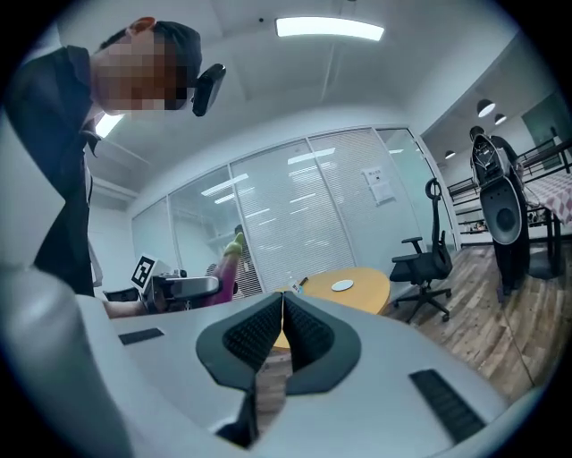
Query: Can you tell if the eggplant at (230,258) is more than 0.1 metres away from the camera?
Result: Yes
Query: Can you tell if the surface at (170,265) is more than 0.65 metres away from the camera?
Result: Yes
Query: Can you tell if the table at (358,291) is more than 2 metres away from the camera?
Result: No
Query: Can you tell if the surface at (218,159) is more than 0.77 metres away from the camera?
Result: Yes
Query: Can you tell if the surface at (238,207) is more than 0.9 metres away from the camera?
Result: Yes
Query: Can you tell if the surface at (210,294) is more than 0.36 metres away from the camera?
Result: No
